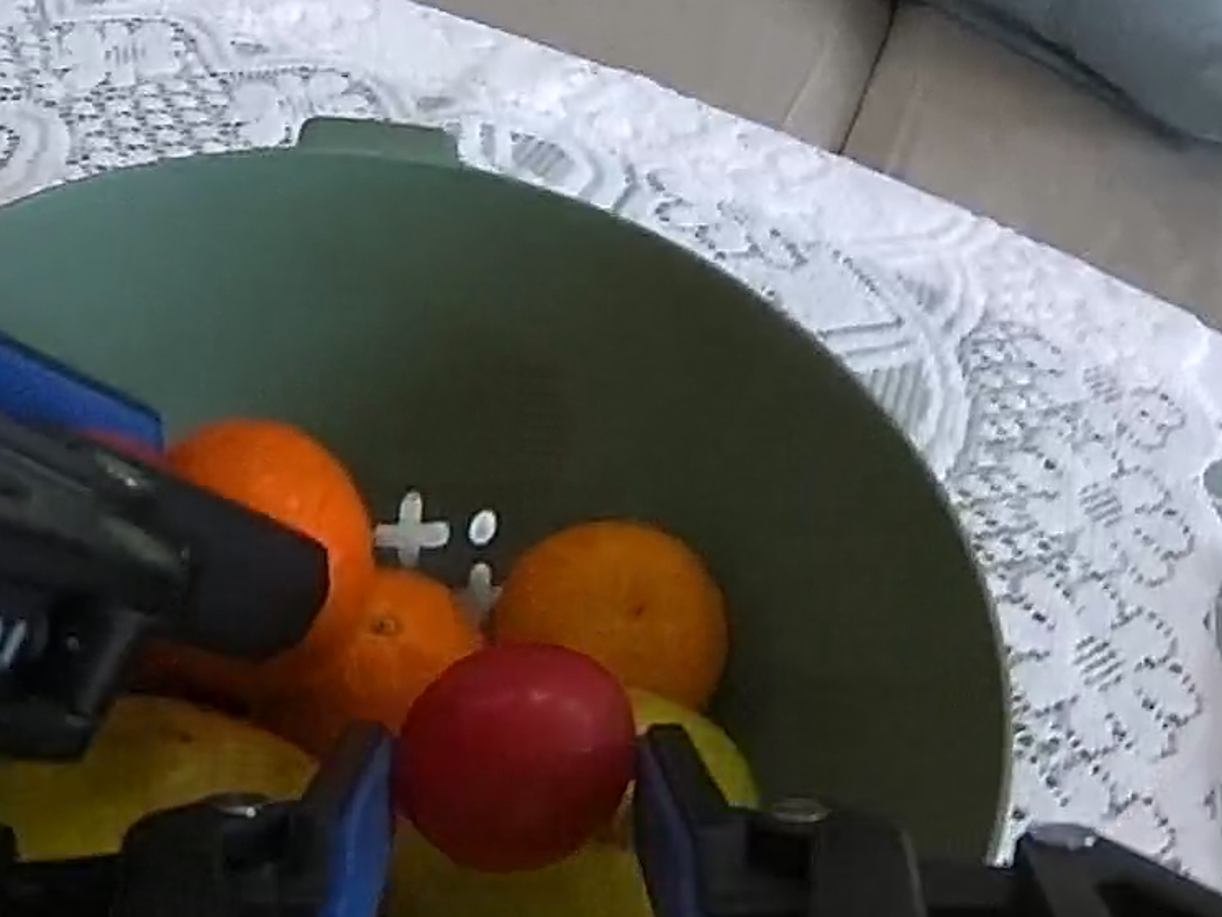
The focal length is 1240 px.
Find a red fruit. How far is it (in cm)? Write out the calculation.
Position in the image: (515, 760)
Edge pixels: (515, 645), (515, 871)
Size in pixels = 871 − 645 = 226 px
Actual size ≈ 2.6 cm
Depth = focal length × actual size / size in pixels = 1240 × 2.6 / 226 = 14.3 cm
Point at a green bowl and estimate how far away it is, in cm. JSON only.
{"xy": [506, 353], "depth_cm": 25.5}
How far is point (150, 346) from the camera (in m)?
0.240
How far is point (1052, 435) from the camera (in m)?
0.360
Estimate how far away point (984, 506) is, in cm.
33.0
